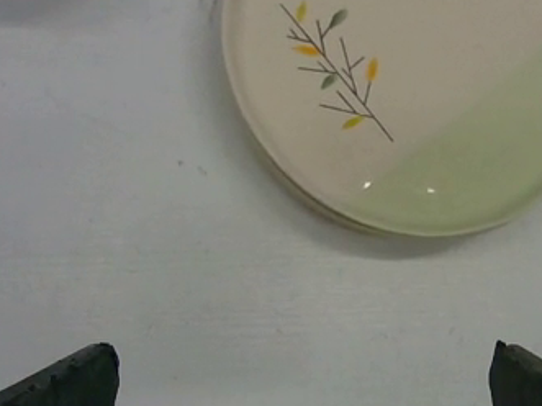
Is a small leftward camera yaw a good way to centre the cream plate at (411,59)?
Answer:
no
Suppose the robot wants the cream plate at (411,59) to leave its view as fast as possible. Should it rotate the camera right or left?
Answer:
left
